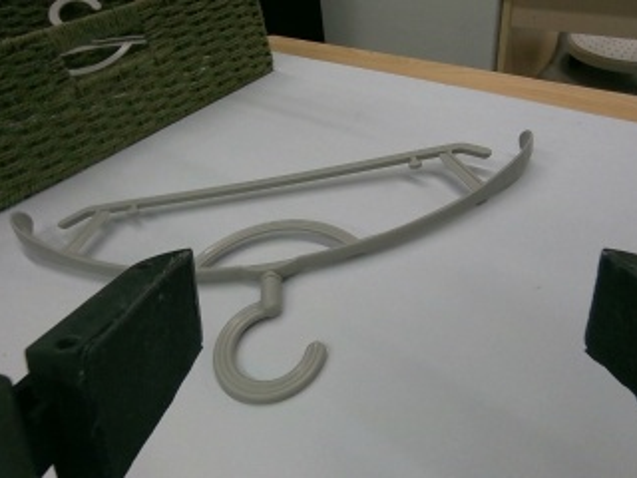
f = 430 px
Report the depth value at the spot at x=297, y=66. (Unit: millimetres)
It's about 561 millimetres away.
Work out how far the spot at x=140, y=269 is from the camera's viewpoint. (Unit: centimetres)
About 8.4 centimetres from the camera.
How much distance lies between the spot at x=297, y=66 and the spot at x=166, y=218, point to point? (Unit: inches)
I'd say 11.9 inches.
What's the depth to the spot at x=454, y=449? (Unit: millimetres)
I'd say 191 millimetres.
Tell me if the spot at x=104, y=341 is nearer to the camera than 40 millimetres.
no
